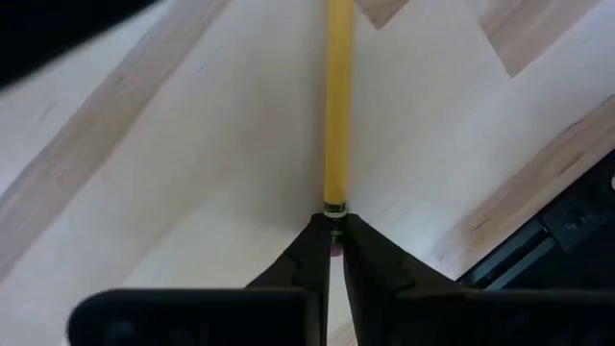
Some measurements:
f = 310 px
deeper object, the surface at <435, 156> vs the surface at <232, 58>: surface at <435, 156>
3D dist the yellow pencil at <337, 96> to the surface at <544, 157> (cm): 8.6
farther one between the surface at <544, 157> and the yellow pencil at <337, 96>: surface at <544, 157>
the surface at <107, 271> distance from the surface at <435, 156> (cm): 12.2
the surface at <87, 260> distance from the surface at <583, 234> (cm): 18.9
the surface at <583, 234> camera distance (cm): 12.6
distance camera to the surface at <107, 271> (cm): 10.6
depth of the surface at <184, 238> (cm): 10.6
